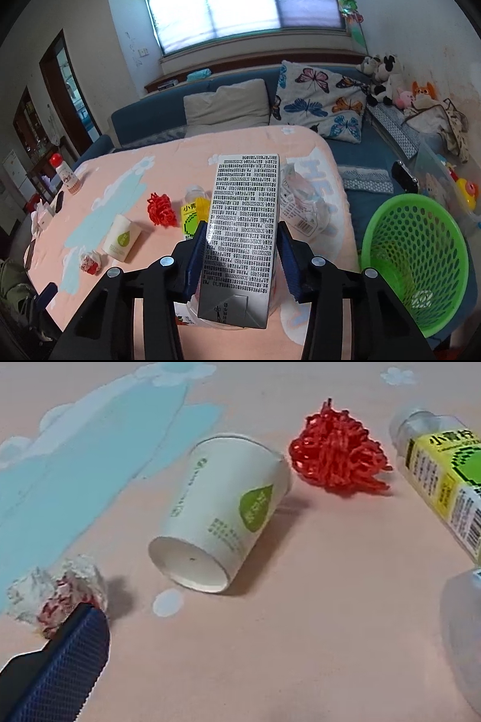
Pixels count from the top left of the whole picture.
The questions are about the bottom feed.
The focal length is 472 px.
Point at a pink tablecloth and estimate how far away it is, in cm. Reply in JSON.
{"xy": [295, 720], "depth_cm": 21.1}
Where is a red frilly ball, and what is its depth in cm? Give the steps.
Location: (337, 452)
Edge pixels: (301, 429), (389, 489)
Span in pixels = sqrt((389 - 301)^2 + (489 - 429)^2) = 107 px
Actual span: about 7.7 cm
Distance from the camera = focal length * actual span / span in pixels = 472 * 7.7 / 107 = 34.0 cm
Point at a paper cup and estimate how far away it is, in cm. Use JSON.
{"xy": [222, 514], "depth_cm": 26.1}
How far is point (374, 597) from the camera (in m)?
0.272
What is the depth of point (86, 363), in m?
0.584
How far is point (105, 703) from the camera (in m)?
0.216
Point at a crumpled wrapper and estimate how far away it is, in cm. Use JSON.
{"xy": [58, 594], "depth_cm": 22.2}
